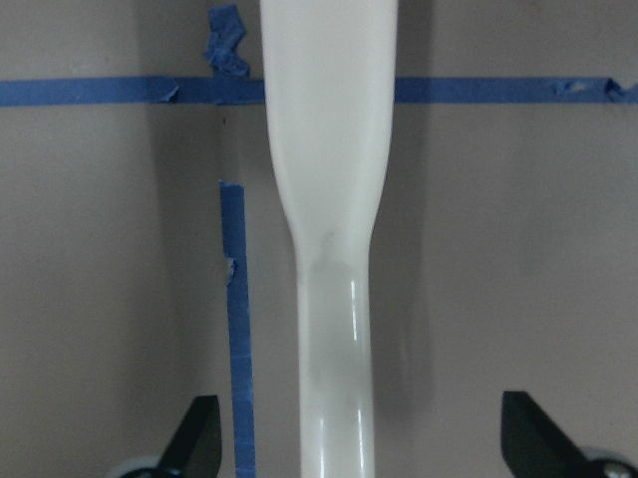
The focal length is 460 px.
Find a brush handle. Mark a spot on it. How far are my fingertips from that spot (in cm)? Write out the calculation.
Where the fingertips would meet: at (357, 406), depth: about 16.0 cm
Brush handle: at (335, 373), depth: about 15.3 cm
Ahead = object depth - fingertip depth = 15.3 - 16.0 = -0.7 cm
Right of the fingertips: about -0.8 cm
Down from the fingertips: about -1.3 cm
Straight-line distance = sqrt(ahead^2 + right^2 + down^2) = sqrt((-0.7)^2 + (-0.8)^2 + (-1.3)^2) = 1.7 cm
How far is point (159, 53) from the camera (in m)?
0.18
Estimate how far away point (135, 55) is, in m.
0.18
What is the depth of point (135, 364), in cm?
21.7
